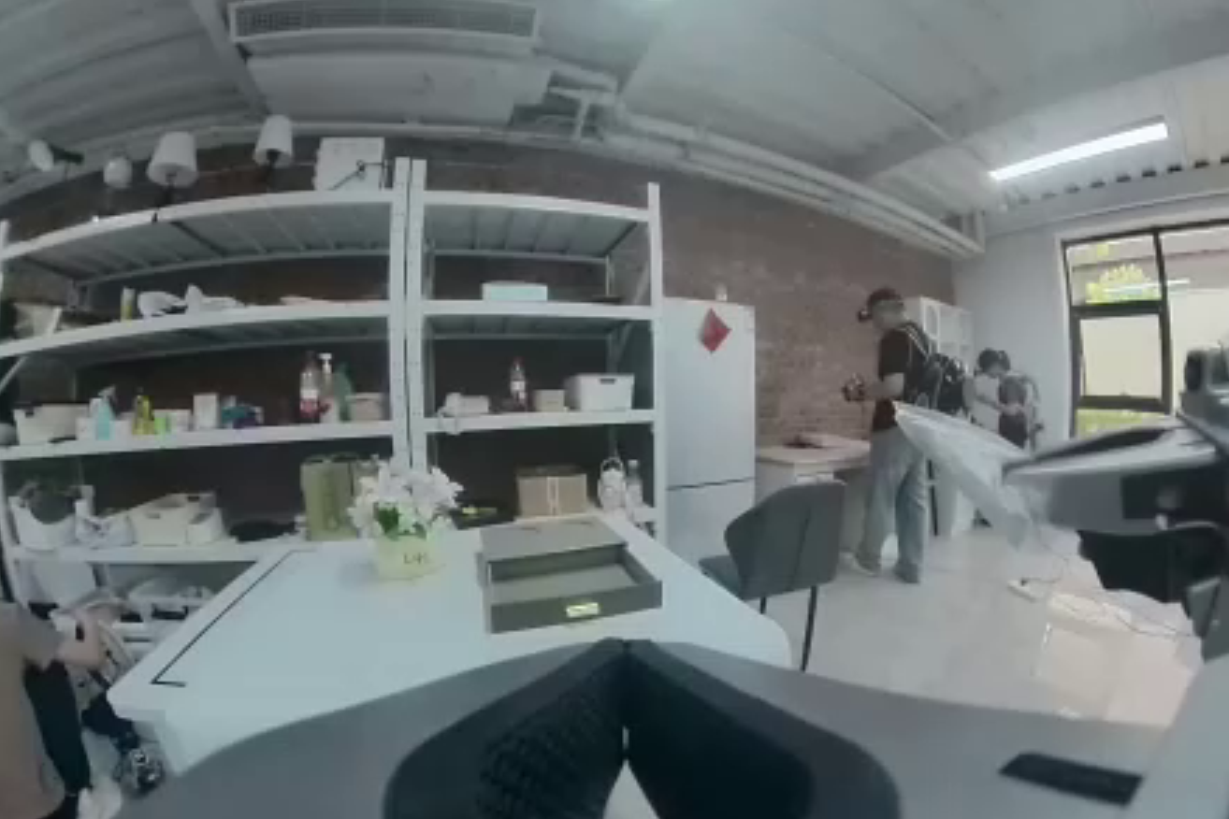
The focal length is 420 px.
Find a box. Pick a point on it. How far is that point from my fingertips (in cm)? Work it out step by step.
Where the fingertips would meet: pixel (639, 635), depth ~ 11.0 cm
Box: pixel (568, 573), depth ~ 68.8 cm
Forward = object depth - fingertip depth = 68.8 - 11.0 = 57.8 cm
Right of the fingertips ~ -7.8 cm
Down from the fingertips ~ 16.9 cm
Straight-line distance = sqrt(forward**2 + right**2 + down**2) = sqrt(57.8**2 + (-7.8)**2 + 16.9**2) = 60.7 cm
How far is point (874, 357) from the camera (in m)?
3.13
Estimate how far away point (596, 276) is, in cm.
227.2
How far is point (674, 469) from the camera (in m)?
1.88
